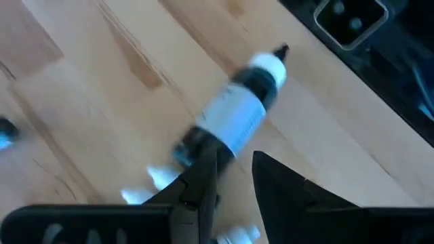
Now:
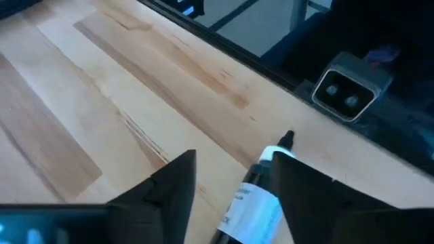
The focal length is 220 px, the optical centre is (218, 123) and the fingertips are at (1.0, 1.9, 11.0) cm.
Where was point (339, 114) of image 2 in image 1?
[337, 40]
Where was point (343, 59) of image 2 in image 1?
out of view
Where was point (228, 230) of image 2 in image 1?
[206, 125]
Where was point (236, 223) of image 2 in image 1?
[215, 120]
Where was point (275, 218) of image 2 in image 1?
[255, 122]
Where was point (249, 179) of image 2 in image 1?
[233, 81]
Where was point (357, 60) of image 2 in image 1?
out of view
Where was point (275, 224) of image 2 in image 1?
[254, 127]
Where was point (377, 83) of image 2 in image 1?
[390, 3]
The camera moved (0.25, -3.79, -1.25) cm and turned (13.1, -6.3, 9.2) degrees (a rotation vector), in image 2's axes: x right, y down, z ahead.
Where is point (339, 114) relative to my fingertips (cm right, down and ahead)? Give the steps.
In image 1: (337, 40)
Lens distortion: small
Without the rotation = (337, 40) rotated by (-13.1, 6.3, -9.2) degrees = (350, 71)
Shift in y = 71 − 114 = -43 px
Pixels from centre = 71 − 123 = -52 px
Depth = (focal length × move down − pixels from centre × move ahead) ÷ shift = (220 × (-3.79) − (-52) × (-1.25)) ÷ (-43) = (-833.8 − 65) ÷ (-43) = -898.8 ÷ (-43) = 20.9 cm
Right of the camera = (x − centre x) × depth ÷ focal length = (339 − 218) × 20.9 ÷ 220 = 11.5 cm
Down from the camera = (y − centre y) × depth ÷ focal length = (114 − 123) × 20.9 ÷ 220 = -0.9 cm
From the fingertips = (right, down, depth) − fingertips = (11.5, -0.9, 20.9) − (1.0, 1.9, 11.0) = (10.5, -2.8, 9.9) cm
Between the fingers? no
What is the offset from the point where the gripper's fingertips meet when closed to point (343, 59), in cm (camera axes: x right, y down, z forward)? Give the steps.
In image 1: out of view, so can't triangulate
Depth ≈ 18.3 cm
Right of the camera = (x − centre x) × depth ÷ focal length = (343 − 218) × 18.3 ÷ 220 = 10.4 cm
Down from the camera = (y − centre y) × depth ÷ focal length = (59 − 123) × 18.3 ÷ 220 = -5.3 cm
From the fingertips = (right, down, depth) − fingertips = (10.4, -5.3, 18.3) − (1.0, 1.9, 11.0) = (9.4, -7.2, 7.3) cm
Between the fingers? no
